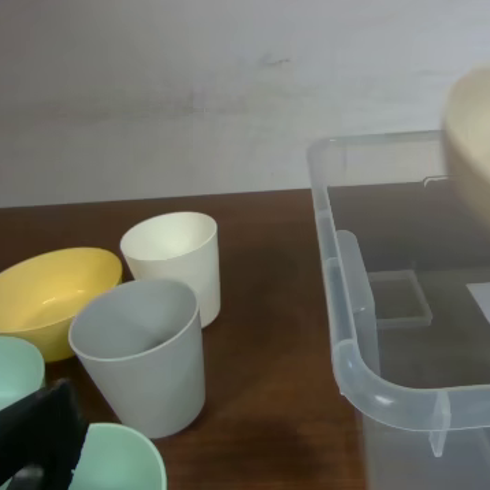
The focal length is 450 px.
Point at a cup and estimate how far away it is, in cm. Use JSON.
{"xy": [170, 244], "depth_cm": 37.8}
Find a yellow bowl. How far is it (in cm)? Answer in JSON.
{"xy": [25, 305], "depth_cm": 39.8}
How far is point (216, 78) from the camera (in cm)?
56.2
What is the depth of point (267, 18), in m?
0.526
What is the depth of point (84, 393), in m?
0.329
